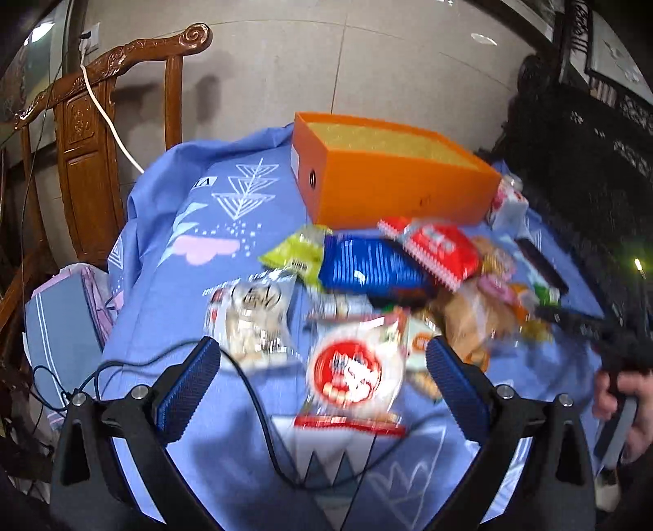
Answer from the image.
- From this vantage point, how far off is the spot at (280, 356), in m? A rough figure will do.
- approximately 0.18 m
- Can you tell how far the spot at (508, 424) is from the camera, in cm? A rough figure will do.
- approximately 5 cm
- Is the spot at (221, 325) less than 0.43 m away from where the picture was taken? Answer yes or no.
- yes
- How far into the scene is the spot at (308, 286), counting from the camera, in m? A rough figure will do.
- approximately 0.24 m
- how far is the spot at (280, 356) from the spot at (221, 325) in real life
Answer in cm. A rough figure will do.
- approximately 5 cm
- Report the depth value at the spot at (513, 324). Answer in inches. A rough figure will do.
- approximately 8 in
